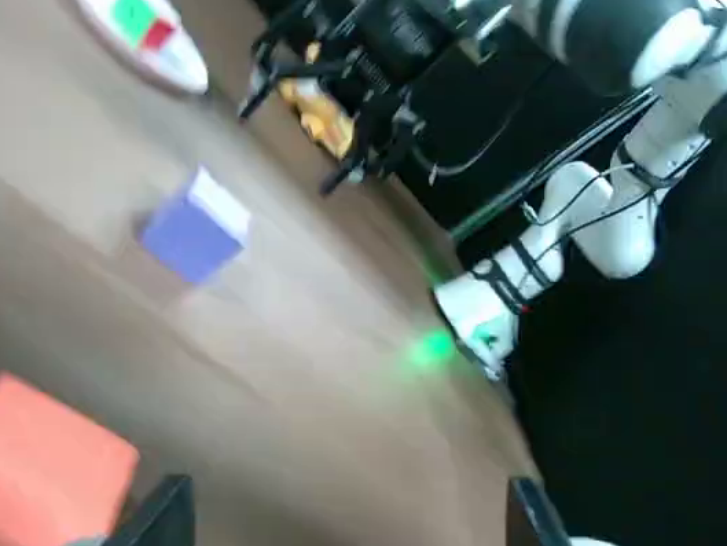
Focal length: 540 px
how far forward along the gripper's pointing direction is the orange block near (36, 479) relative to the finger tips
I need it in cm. approx. 3.7 centimetres
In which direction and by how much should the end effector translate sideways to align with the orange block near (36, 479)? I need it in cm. left 12.1 centimetres
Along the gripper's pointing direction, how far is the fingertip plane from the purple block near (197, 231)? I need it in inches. approx. 10.9 inches
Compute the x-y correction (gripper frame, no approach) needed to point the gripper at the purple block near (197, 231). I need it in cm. left 14.3 centimetres, then up 7.9 centimetres
